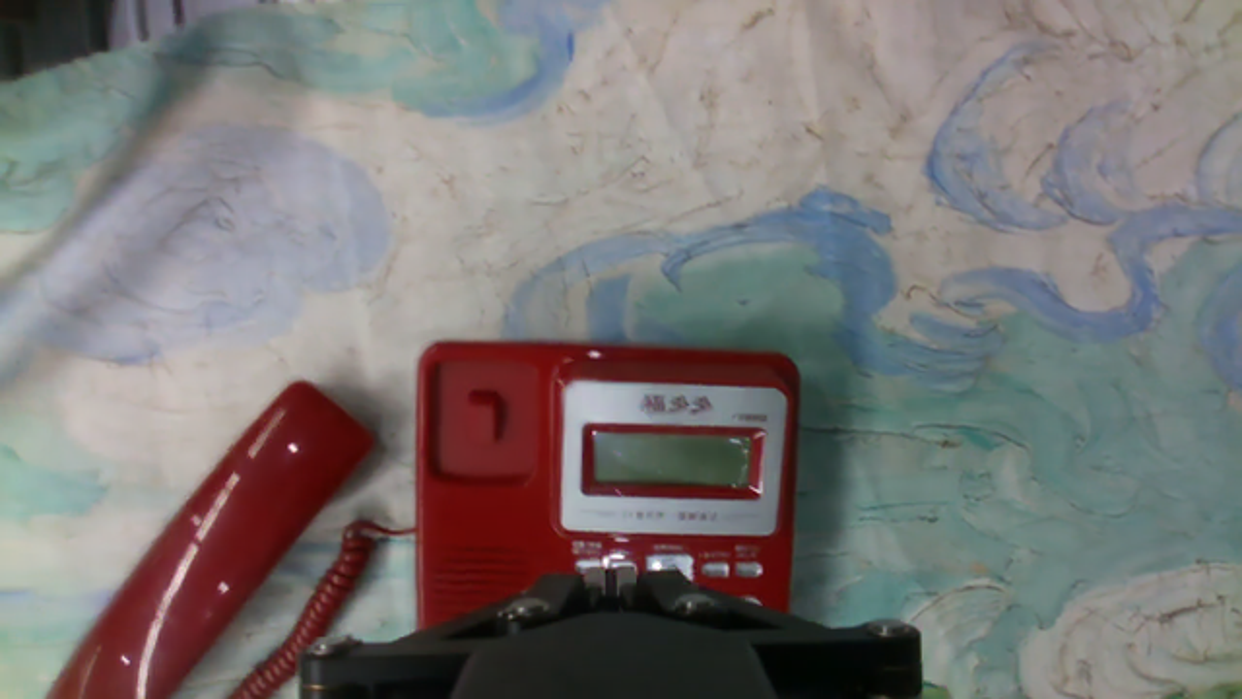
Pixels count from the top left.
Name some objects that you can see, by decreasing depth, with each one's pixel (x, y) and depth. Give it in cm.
1. red telephone handset: [247, 513], 37.3 cm
2. red telephone: [534, 461], 36.5 cm

